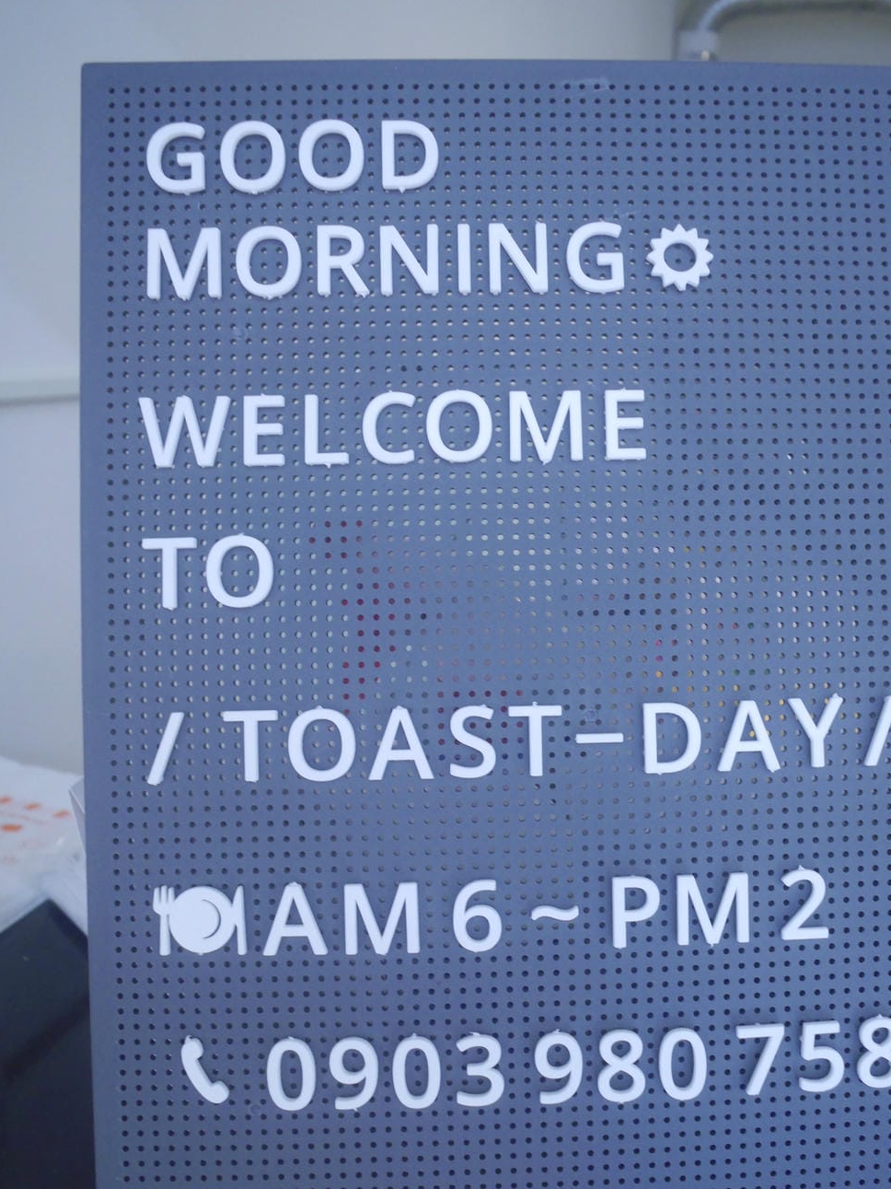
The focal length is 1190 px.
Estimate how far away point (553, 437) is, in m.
0.352
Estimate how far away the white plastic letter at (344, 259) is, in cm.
35.1
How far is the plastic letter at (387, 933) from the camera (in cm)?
34.9
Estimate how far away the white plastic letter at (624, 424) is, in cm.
35.5
